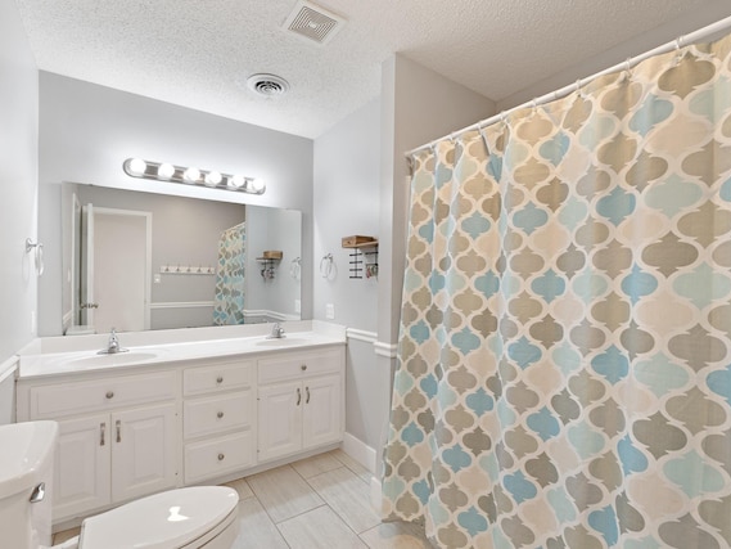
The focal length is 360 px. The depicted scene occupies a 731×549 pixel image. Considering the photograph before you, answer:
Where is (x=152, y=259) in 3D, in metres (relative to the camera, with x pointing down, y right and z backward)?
(-0.11, -1.49, -2.50)

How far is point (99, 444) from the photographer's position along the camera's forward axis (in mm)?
1818

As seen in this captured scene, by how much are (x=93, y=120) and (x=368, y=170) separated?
1.80 m

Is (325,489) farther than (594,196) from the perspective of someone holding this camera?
Yes

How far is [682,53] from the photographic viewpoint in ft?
3.35

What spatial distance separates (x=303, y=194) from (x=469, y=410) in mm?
2266

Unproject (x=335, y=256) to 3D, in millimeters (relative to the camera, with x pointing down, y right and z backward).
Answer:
(-143, -233, -2845)

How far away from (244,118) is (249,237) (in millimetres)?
915

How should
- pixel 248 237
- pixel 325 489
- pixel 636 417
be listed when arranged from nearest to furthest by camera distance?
pixel 636 417 < pixel 325 489 < pixel 248 237

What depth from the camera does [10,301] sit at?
1.56 meters

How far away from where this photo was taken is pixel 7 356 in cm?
151

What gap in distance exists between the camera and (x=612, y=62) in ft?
6.13

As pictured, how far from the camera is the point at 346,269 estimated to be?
2.73 meters

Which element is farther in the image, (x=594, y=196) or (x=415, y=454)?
(x=415, y=454)

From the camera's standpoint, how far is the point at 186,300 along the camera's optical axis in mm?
2604

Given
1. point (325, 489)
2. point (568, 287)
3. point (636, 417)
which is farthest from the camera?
point (325, 489)

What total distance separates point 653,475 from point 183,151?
306 centimetres

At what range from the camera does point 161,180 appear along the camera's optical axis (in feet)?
8.36

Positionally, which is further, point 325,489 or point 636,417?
point 325,489

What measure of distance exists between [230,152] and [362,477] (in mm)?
2546

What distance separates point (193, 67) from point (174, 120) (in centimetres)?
58

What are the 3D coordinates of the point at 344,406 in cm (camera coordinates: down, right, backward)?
(99, -15, -265)

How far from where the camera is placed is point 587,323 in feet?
3.94
